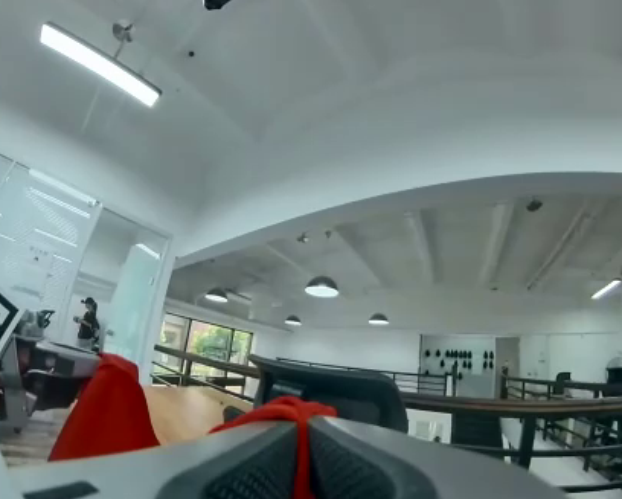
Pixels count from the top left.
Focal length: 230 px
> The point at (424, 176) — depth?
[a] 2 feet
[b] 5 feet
b
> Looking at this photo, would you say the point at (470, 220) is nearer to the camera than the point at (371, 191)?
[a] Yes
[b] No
b
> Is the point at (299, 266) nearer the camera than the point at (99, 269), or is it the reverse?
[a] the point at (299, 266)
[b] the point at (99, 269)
b
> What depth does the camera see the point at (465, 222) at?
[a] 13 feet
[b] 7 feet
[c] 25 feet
a
